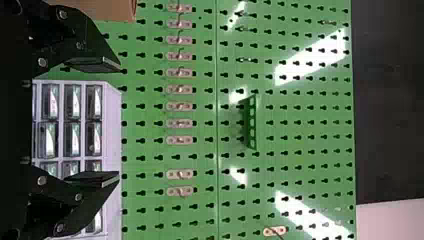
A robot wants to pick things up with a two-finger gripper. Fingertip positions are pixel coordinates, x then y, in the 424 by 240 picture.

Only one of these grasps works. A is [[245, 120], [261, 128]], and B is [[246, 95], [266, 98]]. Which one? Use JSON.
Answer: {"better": "A", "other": "off_balance"}

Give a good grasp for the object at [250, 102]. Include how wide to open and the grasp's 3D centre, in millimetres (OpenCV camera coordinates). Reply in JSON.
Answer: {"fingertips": [[243, 120], [263, 123]], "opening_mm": 64, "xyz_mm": [124, 1, 660]}

